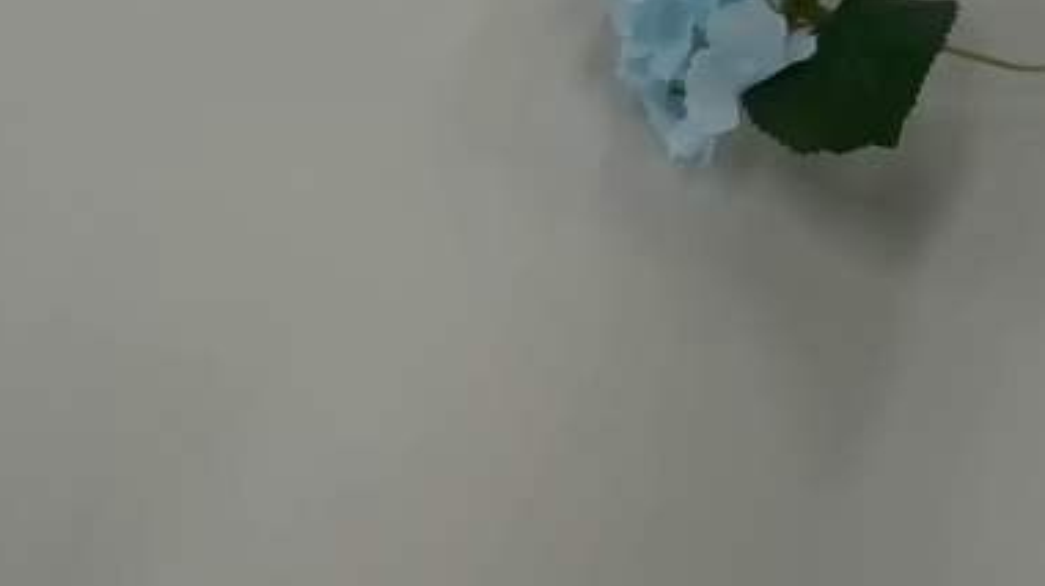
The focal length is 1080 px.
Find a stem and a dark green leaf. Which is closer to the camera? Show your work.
Stem: pixel (985, 59), depth ≈ 51.9 cm
Dark green leaf: pixel (870, 64), depth ≈ 40.3 cm
Compare the depths: 40.3 < 51.9
Closer to the camera: dark green leaf
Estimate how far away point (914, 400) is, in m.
0.43
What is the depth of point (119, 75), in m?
0.45
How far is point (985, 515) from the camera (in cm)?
41.2
